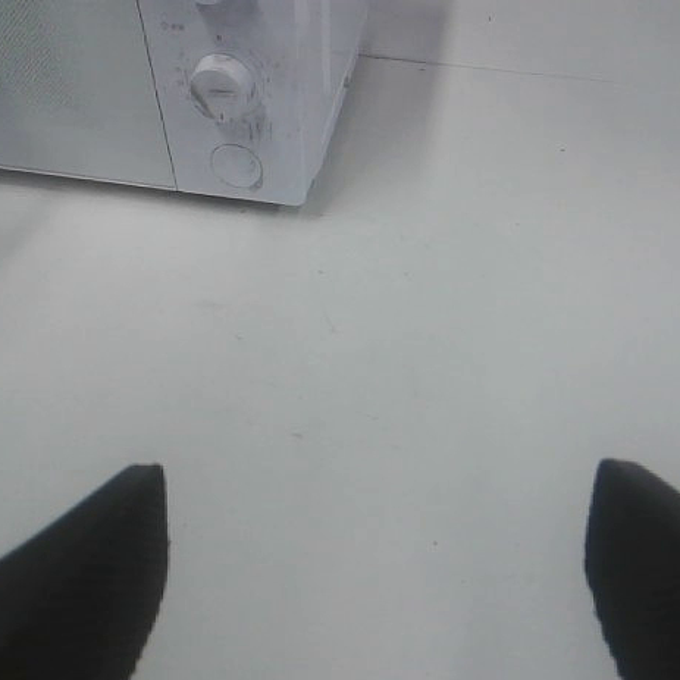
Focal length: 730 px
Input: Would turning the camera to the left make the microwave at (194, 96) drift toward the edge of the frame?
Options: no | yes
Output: no
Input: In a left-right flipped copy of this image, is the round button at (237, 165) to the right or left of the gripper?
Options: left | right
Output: right
